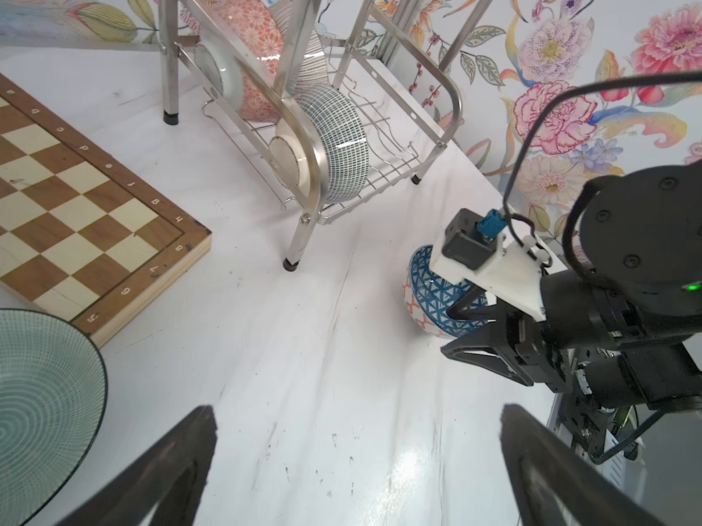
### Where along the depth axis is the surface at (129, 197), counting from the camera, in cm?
Somewhere near 26.9 centimeters.

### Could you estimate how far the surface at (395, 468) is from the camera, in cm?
Roughly 28.5 centimeters.

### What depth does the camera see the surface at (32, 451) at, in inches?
Somewhere near 7.4 inches.

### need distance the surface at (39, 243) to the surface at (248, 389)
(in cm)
It's about 18.6 centimeters.

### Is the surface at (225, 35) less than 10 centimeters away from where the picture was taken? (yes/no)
No.

